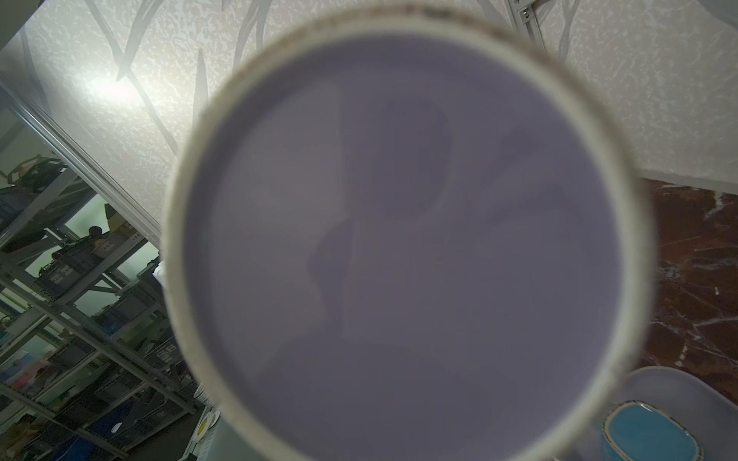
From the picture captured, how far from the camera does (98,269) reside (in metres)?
1.97

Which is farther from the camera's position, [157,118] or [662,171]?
[157,118]

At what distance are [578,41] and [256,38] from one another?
2.207 feet

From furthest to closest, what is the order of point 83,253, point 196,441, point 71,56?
point 83,253, point 196,441, point 71,56

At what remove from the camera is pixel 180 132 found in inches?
24.95

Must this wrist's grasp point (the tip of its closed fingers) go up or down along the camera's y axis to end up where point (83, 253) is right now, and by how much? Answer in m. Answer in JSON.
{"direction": "down", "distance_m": 0.094}

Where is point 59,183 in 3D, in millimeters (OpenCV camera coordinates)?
(-1982, -308, 1712)

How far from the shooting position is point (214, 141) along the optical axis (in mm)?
46

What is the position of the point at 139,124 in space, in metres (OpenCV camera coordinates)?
(-0.524, -0.242, 0.620)

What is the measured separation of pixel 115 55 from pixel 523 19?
0.90m

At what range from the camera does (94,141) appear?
0.62m

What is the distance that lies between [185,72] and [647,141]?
3.217ft

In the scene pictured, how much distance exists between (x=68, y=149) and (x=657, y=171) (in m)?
1.28

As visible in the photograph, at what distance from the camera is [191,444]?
74.9 cm

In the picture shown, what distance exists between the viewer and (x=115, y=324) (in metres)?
2.19

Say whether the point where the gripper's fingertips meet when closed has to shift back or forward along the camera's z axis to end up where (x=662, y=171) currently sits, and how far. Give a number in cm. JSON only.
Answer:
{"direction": "forward", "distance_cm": 41.4}

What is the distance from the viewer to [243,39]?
0.58 m

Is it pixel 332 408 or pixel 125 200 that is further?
pixel 125 200

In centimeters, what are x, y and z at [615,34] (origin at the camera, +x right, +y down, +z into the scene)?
(45.6, -33.0, 46.2)

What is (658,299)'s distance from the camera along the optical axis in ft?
1.17

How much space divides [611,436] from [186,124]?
855mm

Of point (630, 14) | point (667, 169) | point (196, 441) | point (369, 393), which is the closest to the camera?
point (369, 393)

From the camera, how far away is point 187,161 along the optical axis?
0.150 feet

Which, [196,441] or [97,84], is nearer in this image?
[97,84]

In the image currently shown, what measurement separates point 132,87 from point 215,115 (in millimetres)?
791

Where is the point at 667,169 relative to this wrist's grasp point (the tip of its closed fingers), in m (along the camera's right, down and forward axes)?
(0.599, -0.165, 0.410)

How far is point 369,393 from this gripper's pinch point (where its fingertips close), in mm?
14
